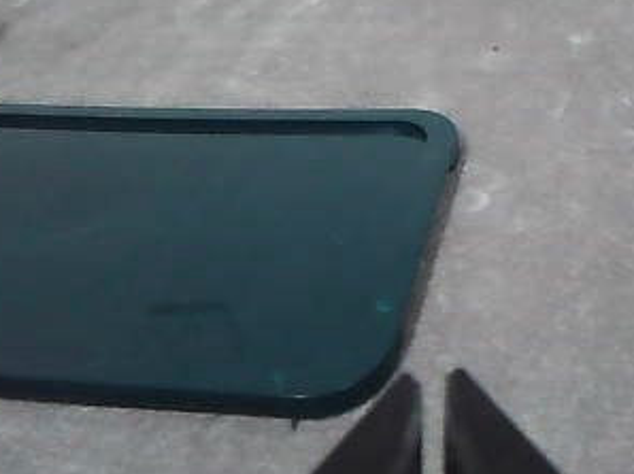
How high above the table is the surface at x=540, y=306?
Its height is 0.0 cm.
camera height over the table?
The camera is at 20.9 cm.
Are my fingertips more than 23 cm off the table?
nope
